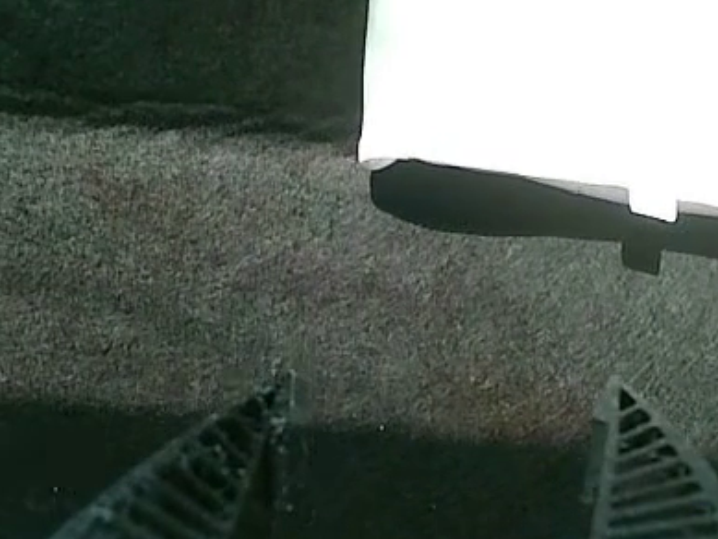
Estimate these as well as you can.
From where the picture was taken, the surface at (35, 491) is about 11.1 inches away.
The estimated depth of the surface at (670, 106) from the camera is 11.3 inches.
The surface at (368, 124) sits 11.1 inches from the camera.
